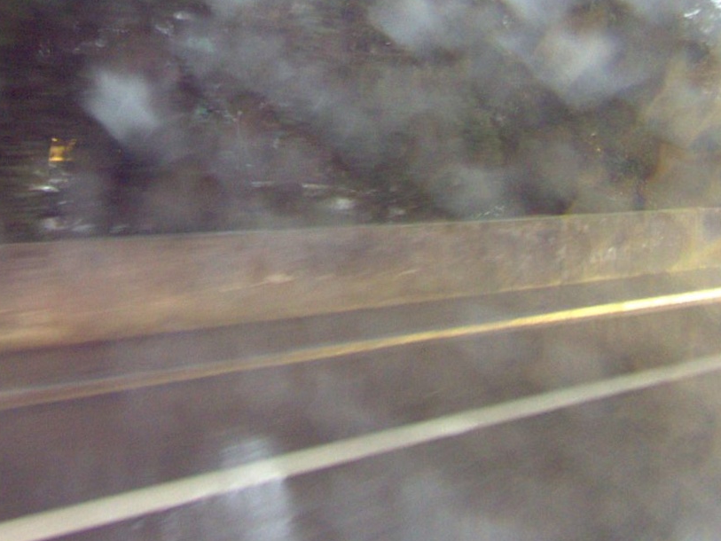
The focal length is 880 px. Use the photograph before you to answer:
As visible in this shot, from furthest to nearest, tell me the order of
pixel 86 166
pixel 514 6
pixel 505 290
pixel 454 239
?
1. pixel 514 6
2. pixel 505 290
3. pixel 454 239
4. pixel 86 166

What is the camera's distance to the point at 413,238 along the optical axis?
946cm

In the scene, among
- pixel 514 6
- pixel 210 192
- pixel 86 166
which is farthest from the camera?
pixel 514 6

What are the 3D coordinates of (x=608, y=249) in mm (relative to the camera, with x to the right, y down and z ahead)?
(3025, -290, 12088)

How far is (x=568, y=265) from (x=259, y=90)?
15.3ft

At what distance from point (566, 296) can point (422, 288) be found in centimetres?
172

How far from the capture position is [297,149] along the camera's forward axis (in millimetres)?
10968

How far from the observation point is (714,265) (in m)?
13.8

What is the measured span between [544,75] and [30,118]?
7927mm

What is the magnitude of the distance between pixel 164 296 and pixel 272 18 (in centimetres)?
344

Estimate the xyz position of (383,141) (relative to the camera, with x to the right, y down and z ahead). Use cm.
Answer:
(26, -149, 1088)

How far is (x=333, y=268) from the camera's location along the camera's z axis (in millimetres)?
8769

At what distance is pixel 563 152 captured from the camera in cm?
1395

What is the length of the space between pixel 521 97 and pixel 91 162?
7.62 metres

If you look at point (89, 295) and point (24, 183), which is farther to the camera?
point (24, 183)

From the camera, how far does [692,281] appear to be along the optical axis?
12.3 meters

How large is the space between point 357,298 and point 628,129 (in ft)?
22.9

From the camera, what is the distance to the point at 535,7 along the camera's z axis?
13858 mm

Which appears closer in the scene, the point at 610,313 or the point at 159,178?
the point at 159,178

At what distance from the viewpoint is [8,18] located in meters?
6.92

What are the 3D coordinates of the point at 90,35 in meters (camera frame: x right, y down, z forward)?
(-2.43, -2.06, 7.63)

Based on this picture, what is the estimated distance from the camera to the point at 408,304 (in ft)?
30.8

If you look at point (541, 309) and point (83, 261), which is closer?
point (83, 261)
